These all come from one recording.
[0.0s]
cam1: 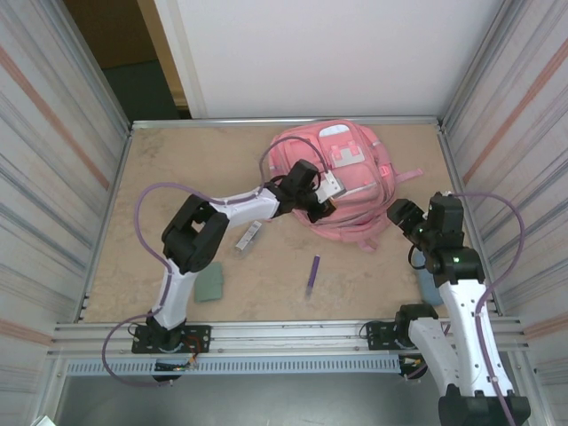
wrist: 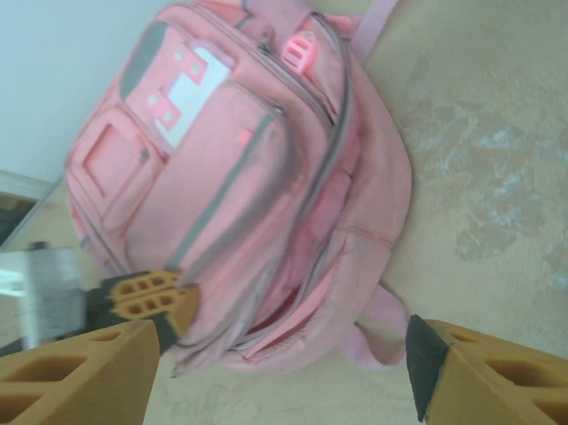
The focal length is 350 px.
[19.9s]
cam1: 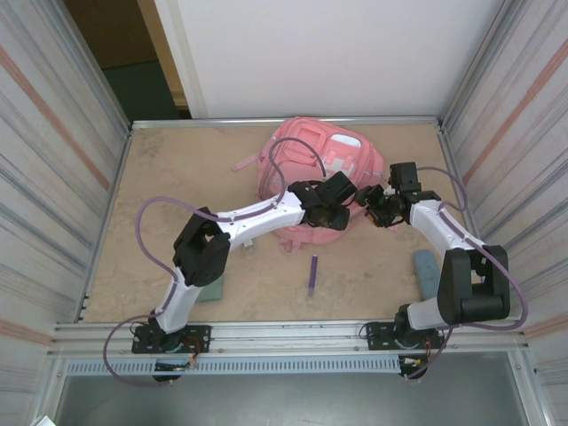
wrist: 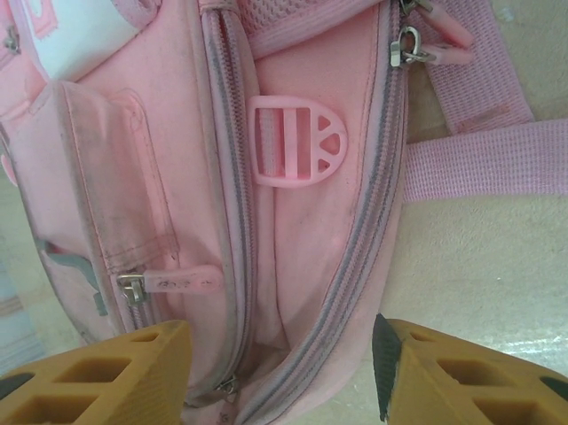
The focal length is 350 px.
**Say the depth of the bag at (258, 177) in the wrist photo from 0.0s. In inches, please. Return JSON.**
{"estimate_in": 11.0}

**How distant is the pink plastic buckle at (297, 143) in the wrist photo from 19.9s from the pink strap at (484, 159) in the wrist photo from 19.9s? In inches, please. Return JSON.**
{"estimate_in": 2.8}

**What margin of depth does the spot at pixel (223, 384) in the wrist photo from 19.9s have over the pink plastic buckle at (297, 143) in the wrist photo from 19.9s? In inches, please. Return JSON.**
{"estimate_in": 1.6}

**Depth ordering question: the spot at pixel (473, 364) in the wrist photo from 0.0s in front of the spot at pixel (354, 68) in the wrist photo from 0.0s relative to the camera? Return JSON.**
{"estimate": true}

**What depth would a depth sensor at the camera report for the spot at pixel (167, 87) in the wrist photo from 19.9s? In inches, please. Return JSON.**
{"estimate_in": 5.1}

